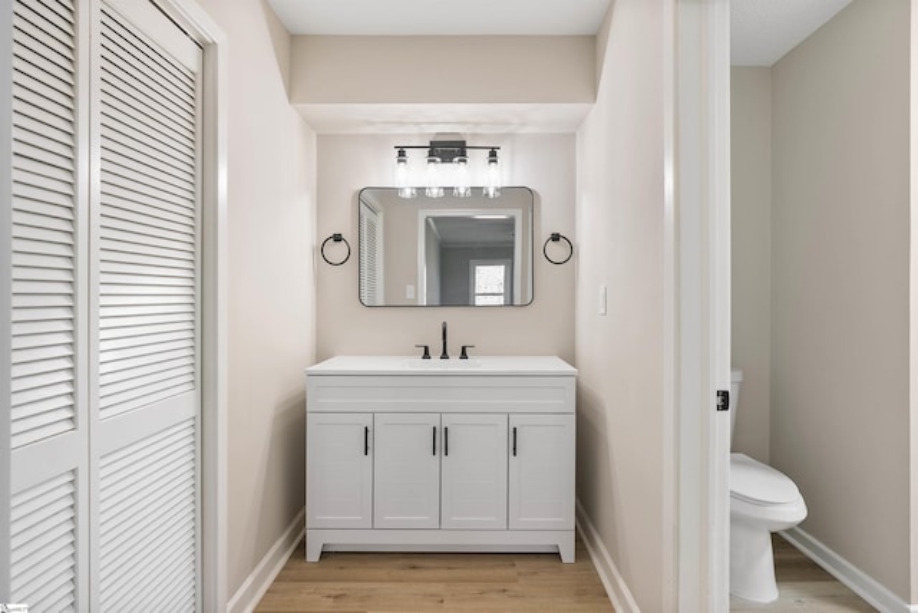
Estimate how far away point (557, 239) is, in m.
3.021
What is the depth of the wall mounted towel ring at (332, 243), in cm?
301.4
